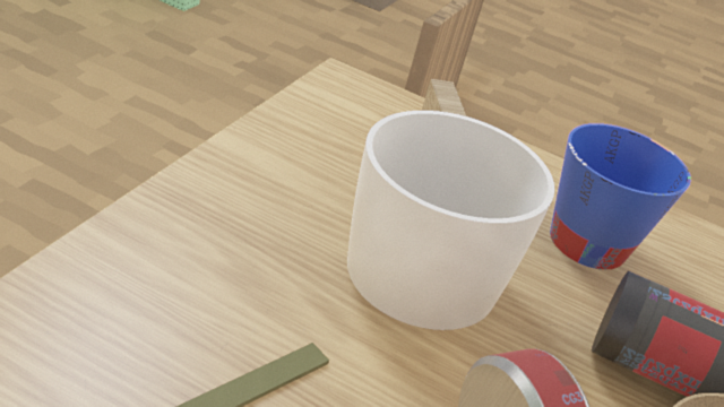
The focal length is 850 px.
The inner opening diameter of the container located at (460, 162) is 11.9 cm.
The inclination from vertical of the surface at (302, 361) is 90 deg.
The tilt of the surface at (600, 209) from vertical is 10 deg.
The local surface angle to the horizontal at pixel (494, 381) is 90 deg.
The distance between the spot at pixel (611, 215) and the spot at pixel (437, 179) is 13.1 cm.
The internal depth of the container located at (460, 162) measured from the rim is 9.3 cm.
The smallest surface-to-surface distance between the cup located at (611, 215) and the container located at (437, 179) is 5.2 cm.
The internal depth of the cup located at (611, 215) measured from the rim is 8.3 cm.
